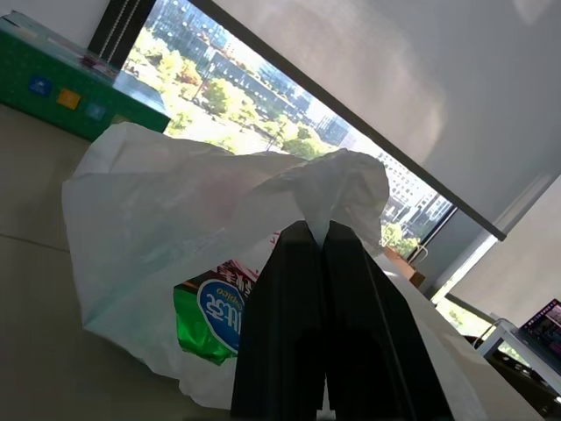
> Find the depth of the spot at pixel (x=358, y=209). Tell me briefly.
Roughly 0.115 m.
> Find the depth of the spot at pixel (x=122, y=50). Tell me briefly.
Roughly 0.663 m.
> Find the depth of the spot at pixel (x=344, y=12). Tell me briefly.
Roughly 0.770 m.
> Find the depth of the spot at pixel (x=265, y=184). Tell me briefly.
Roughly 0.107 m.
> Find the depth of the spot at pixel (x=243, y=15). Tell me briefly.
Roughly 0.713 m.
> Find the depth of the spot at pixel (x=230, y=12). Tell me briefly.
Roughly 0.705 m.
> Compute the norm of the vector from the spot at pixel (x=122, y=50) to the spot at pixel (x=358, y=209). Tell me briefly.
roughly 0.712 m
